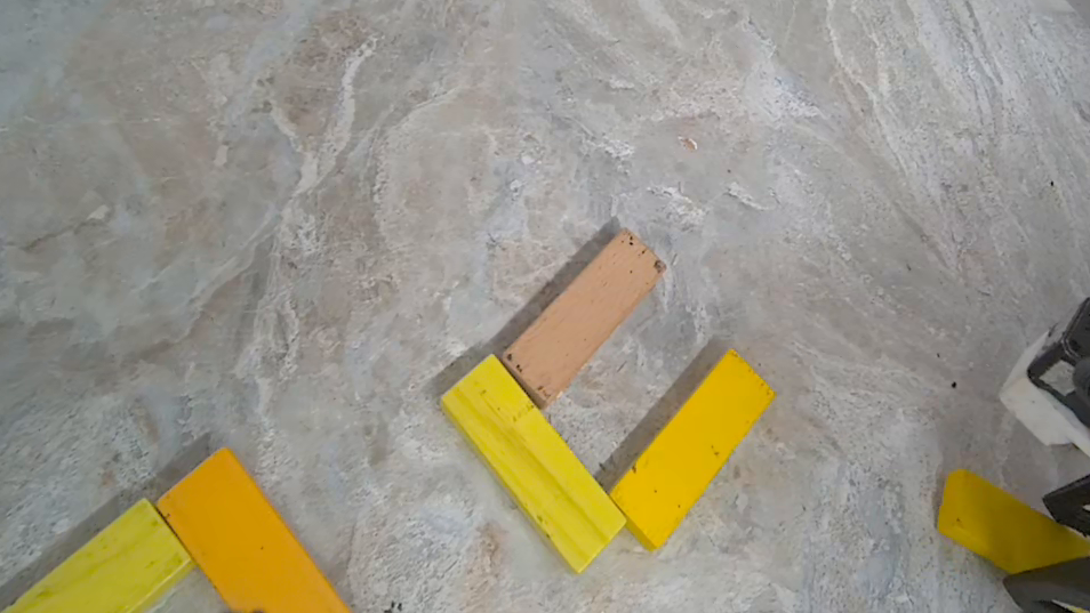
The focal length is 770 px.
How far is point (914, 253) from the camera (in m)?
0.438
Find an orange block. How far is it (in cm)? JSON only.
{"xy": [219, 513], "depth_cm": 28.3}
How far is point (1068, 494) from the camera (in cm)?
37.0
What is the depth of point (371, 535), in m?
0.306
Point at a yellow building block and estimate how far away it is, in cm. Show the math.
Pixel: (494, 412)
Edge pixels: (465, 377), (602, 548)
Apparent size = √((602 − 465)² + (548 − 377)²) = 219 px
Real size ≈ 8.7 cm
Distance from the camera = focal length × real size ÷ apparent size = 770 × 8.7 ÷ 219 = 30.6 cm
